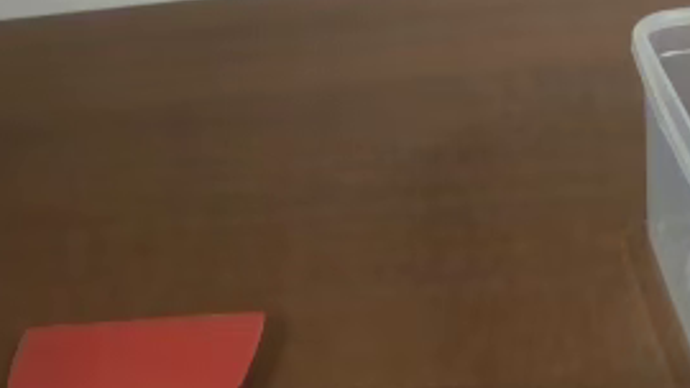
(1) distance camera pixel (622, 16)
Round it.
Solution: 51 cm
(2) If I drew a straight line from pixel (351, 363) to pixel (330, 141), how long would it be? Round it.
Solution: 15 cm
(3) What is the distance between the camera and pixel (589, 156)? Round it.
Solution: 40 cm
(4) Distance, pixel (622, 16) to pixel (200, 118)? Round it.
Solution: 27 cm
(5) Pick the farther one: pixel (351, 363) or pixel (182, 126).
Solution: pixel (182, 126)
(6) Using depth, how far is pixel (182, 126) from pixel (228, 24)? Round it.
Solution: 13 cm
